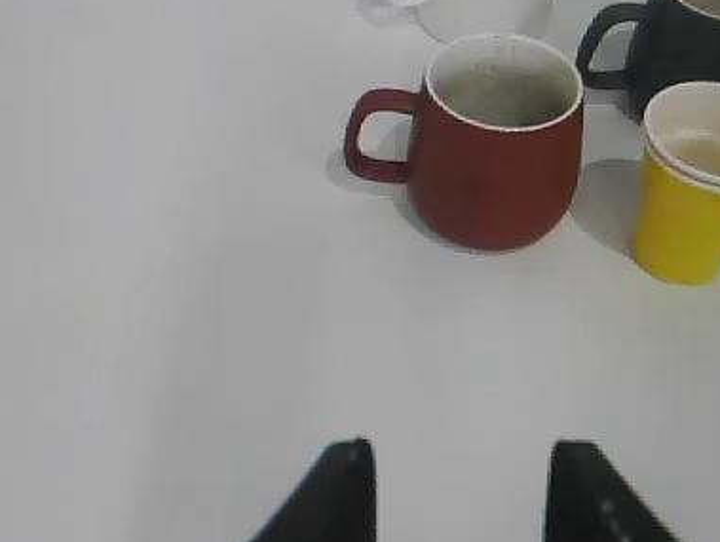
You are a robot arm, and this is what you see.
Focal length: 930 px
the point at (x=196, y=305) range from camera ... 450 mm
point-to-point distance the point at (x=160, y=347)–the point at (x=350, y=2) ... 303 mm
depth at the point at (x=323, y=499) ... 99 mm
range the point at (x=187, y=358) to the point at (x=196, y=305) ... 31 mm
